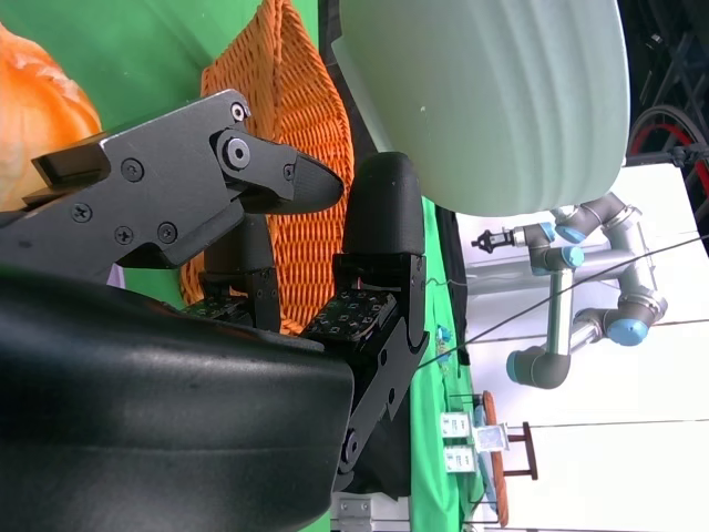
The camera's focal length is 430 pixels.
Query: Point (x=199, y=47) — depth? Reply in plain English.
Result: Around 0.377 m.
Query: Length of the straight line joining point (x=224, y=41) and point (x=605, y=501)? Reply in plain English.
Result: It's about 2.076 m.
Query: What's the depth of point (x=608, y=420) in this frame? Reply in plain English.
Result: Somewhere near 1.839 m.
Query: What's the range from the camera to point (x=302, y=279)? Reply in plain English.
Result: I'd say 0.428 m.
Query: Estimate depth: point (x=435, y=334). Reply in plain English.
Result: About 0.932 m from the camera.
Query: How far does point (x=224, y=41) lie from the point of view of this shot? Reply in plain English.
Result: 0.421 m or so.
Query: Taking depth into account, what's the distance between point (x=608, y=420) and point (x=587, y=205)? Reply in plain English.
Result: It comes to 0.934 m.
